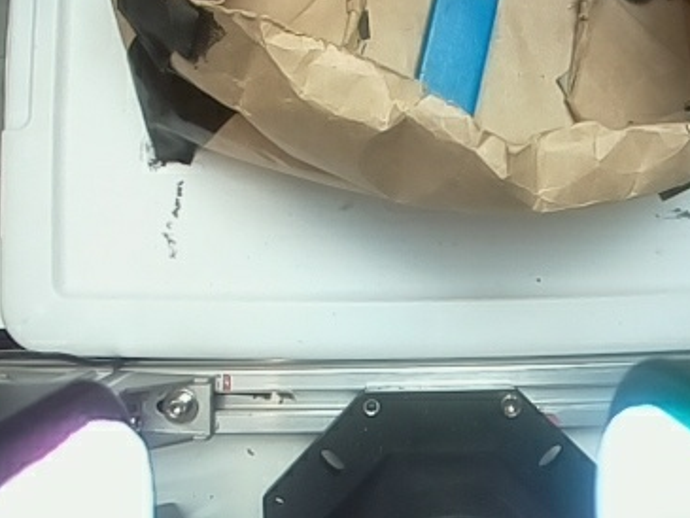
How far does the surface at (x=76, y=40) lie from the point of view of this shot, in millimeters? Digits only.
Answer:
279
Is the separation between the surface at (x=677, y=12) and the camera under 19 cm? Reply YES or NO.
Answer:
NO.
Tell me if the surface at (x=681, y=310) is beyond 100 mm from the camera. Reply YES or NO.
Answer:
YES.
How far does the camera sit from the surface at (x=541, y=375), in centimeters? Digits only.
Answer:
28.3
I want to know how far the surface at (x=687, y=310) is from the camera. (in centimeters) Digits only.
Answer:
27.8
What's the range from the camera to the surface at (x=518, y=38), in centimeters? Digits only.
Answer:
28.2
